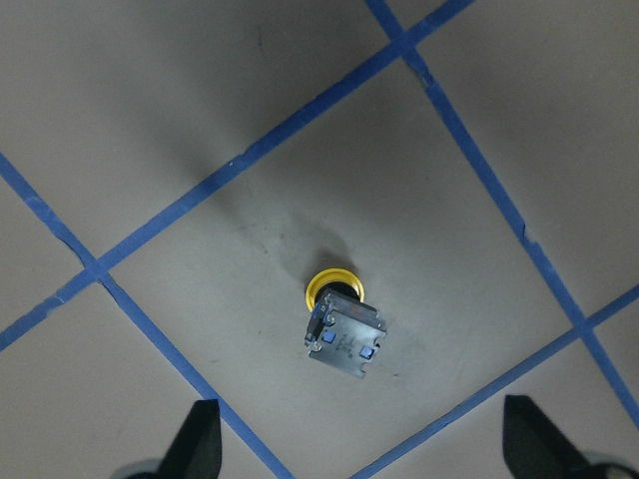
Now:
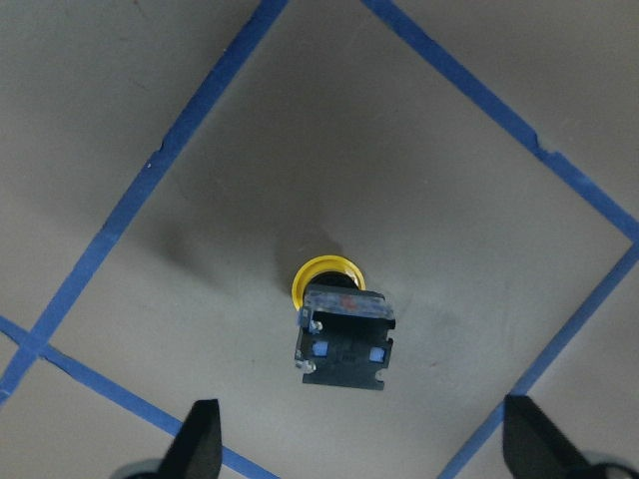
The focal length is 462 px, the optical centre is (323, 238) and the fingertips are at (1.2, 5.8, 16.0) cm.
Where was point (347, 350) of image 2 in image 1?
[347, 343]
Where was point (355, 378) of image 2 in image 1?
[346, 365]
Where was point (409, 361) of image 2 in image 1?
[378, 367]
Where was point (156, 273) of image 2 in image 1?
[208, 245]
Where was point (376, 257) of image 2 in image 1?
[378, 282]
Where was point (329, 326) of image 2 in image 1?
[339, 323]
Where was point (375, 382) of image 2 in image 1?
[359, 372]
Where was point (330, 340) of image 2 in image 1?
[337, 333]
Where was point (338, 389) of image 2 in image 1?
[330, 370]
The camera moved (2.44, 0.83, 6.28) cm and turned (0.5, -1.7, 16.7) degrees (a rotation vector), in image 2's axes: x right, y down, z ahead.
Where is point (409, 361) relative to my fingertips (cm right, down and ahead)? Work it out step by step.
Match in image 1: (378, 367)
Lens distortion: small
Without the rotation = (378, 367) rotated by (-0.5, 1.7, -16.7) degrees = (428, 349)
Shift in x = 428 − 409 = 19 px
Pixels from centre = 428 − 323 = 105 px
Depth = (focal length × move right − pixels from centre × move ahead) ÷ shift = (462 × 2.44 − 105 × 6.28) ÷ 19 = (1127.28 − 659.4) ÷ 19 = 467.88 ÷ 19 = 24.6 cm
Right of the camera = (x − centre x) × depth ÷ focal length = (409 − 323) × 24.6 ÷ 462 = 4.6 cm
Down from the camera = (y − centre y) × depth ÷ focal length = (361 − 238) × 24.6 ÷ 462 = 6.5 cm
Offset = (right, down, depth) − fingertips = (4.6, 6.5, 24.6) − (1.2, 5.8, 16.0) = (3.4, 0.7, 8.6) cm
Is that point where the fingertips would close? no
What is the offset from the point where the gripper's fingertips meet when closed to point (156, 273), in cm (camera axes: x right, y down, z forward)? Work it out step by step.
Match in image 1: (208, 245)
Lens distortion: small
Without the rotation = (208, 245) rotated by (-0.5, 1.7, -16.7) degrees = (230, 279)
Shift in x = 230 − 156 = 74 px
Pixels from centre = 230 − 323 = -93 px
Depth = (focal length × move right − pixels from centre × move ahead) ÷ shift = (462 × 2.44 − (-93) × 6.28) ÷ 74 = (1127.28 − (-584.04)) ÷ 74 = 1711.32 ÷ 74 = 23.1 cm
Right of the camera = (x − centre x) × depth ÷ focal length = (156 − 323) × 23.1 ÷ 462 = -8.4 cm
Down from the camera = (y − centre y) × depth ÷ focal length = (273 − 238) × 23.1 ÷ 462 = 1.8 cm
Offset = (right, down, depth) − fingertips = (-8.4, 1.8, 23.1) − (1.2, 5.8, 16.0) = (-9.6, -4.0, 7.1) cm
Is that point where the fingertips would close? no
